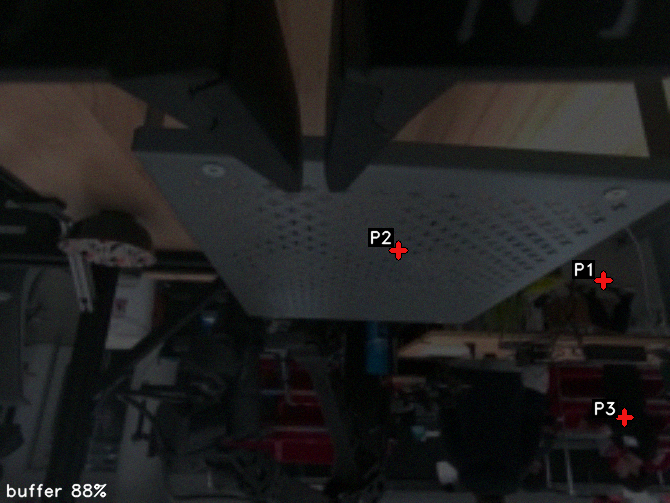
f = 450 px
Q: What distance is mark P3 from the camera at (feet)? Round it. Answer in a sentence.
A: That's 8 feet.
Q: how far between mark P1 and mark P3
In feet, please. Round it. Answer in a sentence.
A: It comes to 5 feet.
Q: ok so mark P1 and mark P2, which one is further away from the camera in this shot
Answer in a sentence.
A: Mark P1 is the more distant one.
